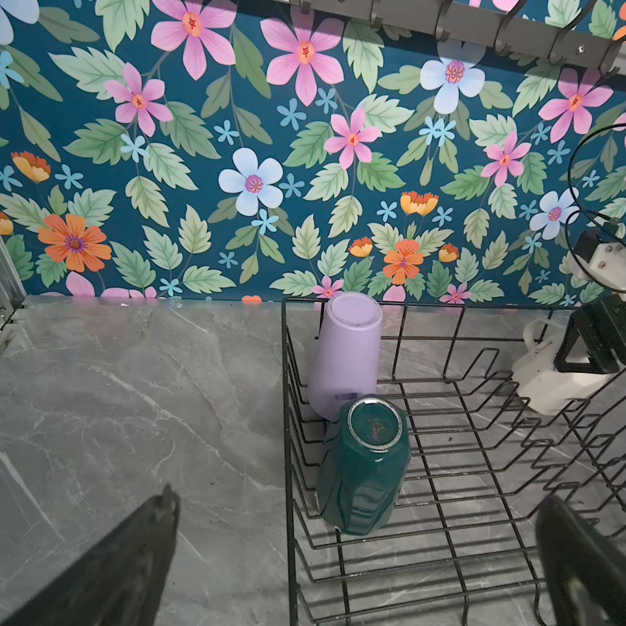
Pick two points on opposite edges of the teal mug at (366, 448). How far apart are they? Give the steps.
Physical size ≈ 12.3 cm
Edge pixels: (342, 530), (381, 399)
Size in the image = √((381 - 342)² + (530 - 399)²) = 137 px
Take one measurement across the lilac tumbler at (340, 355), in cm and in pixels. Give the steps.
Physical size ≈ 6.9 cm
Edge pixels: (316, 350), (378, 363)
Size in the image = √((378 - 316)² + (363 - 350)²) = 63 px
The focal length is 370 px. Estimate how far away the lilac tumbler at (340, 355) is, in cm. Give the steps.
Distance = focal length × physical size / size in the image = 370 × 6.9 / 63 = 40.5 cm
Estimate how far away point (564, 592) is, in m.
0.083
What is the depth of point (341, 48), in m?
0.438
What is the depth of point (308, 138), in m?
0.493
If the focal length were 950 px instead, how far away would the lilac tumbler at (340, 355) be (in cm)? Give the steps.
Distance = focal length × physical size / size in the image = 950 × 6.9 / 63 = 104.0 cm
